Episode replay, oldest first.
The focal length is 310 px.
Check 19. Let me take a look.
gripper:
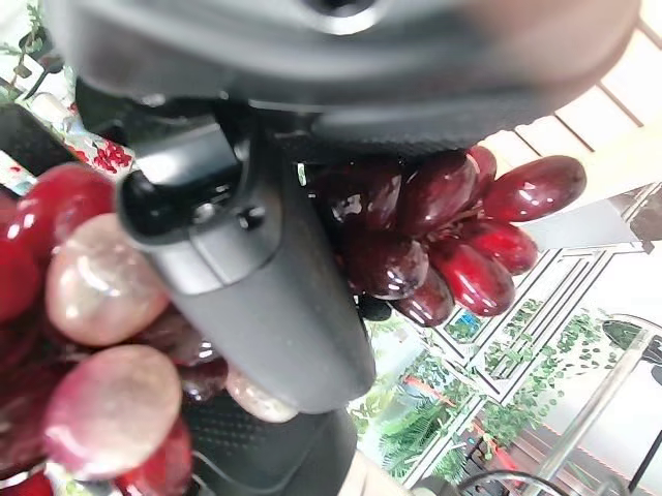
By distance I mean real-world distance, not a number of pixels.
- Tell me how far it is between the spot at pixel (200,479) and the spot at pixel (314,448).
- 4.3 centimeters.
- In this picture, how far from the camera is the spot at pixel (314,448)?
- 12.5 centimeters.
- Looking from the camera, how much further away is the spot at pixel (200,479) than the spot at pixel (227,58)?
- 6.9 centimeters.
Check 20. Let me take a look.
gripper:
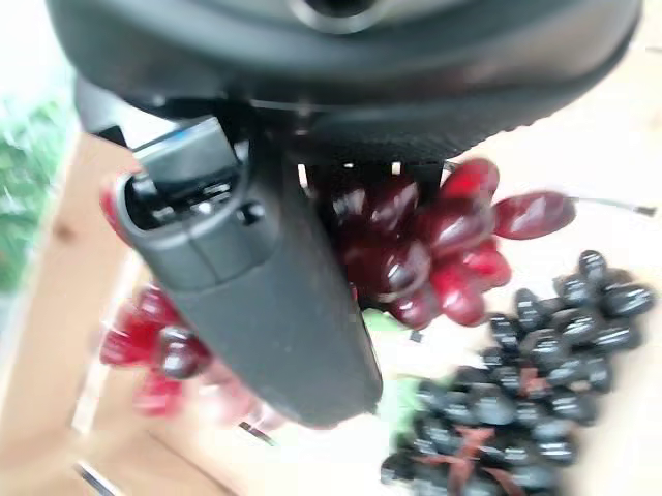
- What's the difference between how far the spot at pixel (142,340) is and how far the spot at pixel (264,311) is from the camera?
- 7.1 centimeters.
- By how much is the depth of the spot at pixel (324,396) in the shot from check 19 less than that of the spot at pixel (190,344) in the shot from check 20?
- 2.6 centimeters.
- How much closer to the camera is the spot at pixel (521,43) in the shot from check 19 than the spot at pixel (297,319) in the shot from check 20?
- 2.2 centimeters.
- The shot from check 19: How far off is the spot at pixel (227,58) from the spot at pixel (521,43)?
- 4.2 centimeters.
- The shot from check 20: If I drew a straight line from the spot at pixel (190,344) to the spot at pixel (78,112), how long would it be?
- 8.1 centimeters.
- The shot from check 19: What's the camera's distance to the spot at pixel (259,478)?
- 11.8 centimeters.
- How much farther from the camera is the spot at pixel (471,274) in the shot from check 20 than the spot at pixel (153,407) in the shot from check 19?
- 2.8 centimeters.
